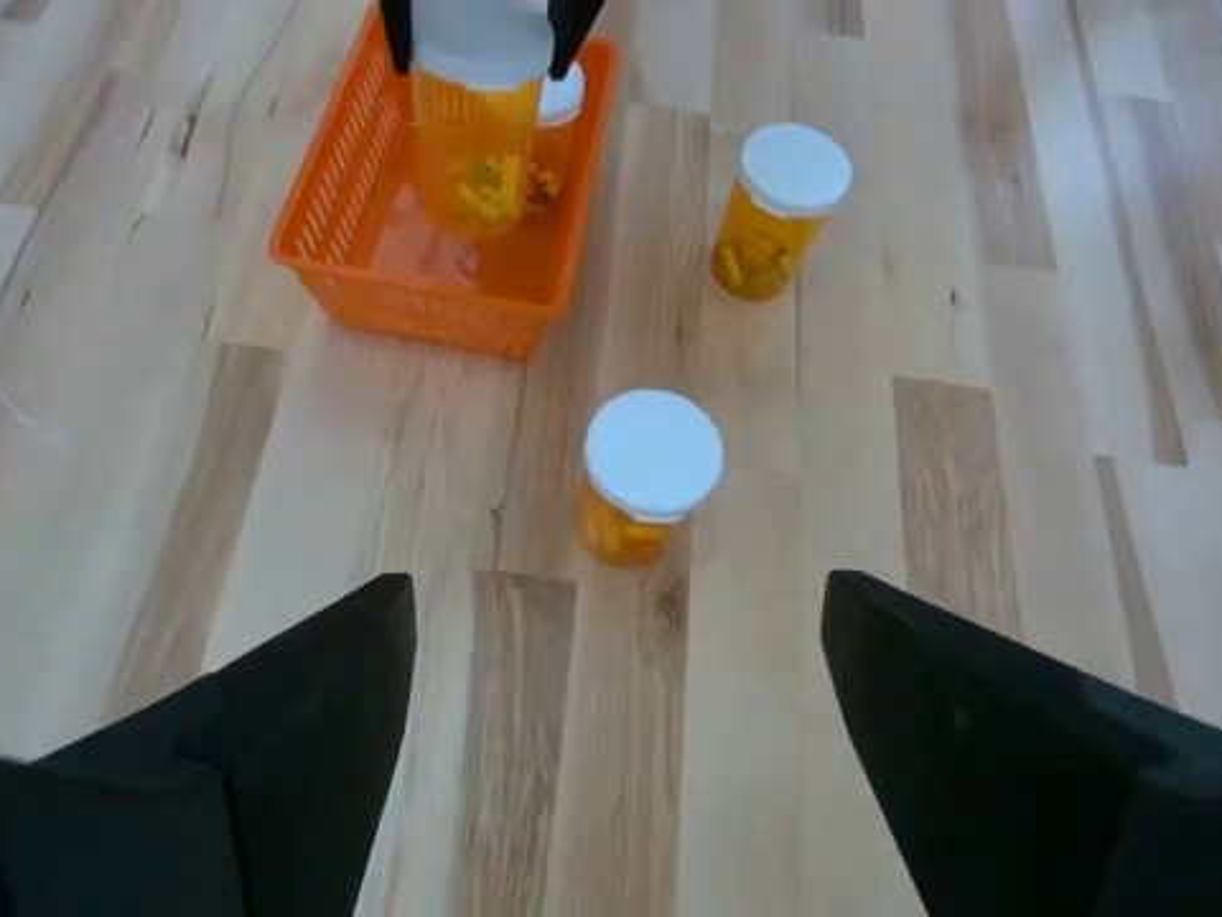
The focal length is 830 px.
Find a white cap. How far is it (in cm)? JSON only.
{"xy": [653, 454], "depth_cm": 27.0}
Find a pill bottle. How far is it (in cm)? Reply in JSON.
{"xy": [793, 182], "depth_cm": 32.7}
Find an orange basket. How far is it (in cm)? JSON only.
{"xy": [459, 306], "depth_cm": 30.7}
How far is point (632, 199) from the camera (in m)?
0.40
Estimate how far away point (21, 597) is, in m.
0.30
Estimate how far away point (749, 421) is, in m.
0.36
